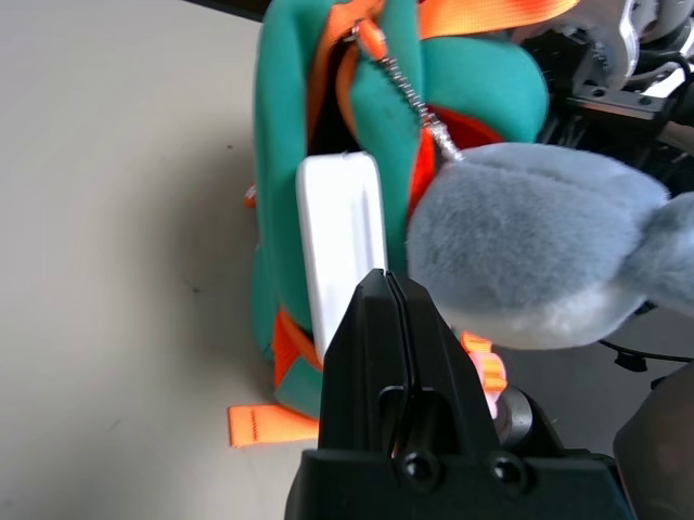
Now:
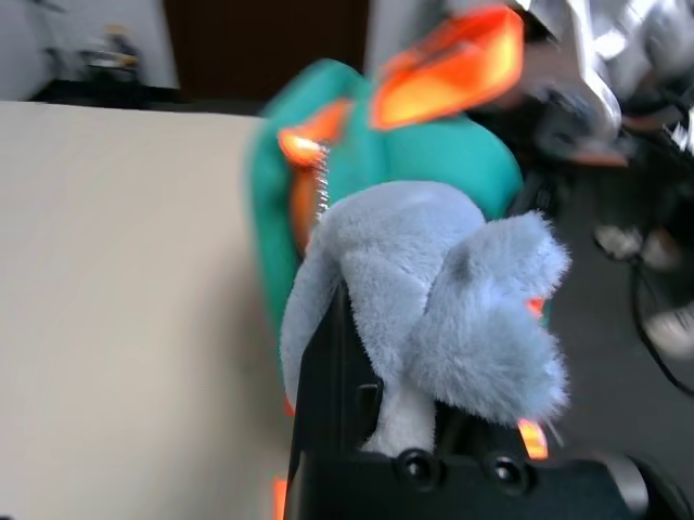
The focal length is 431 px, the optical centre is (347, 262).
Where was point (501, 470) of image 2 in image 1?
on the gripper
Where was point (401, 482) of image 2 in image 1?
on the gripper
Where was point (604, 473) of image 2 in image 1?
on the gripper
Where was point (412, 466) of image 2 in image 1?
on the gripper
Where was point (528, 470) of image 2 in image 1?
on the gripper
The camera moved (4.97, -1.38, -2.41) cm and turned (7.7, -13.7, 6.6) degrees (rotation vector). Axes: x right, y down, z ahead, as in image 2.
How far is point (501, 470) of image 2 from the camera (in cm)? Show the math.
Same point in image 1: it moves with the camera, so can't triangulate
Estimated depth ≈ 6.2 cm
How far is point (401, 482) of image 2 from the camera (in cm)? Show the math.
Same point in image 1: it moves with the camera, so can't triangulate
Estimated depth ≈ 5.9 cm
